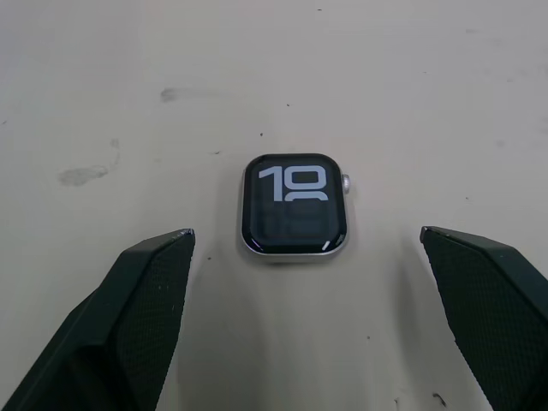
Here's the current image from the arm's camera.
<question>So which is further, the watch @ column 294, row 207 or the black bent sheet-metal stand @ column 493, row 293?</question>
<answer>the watch</answer>
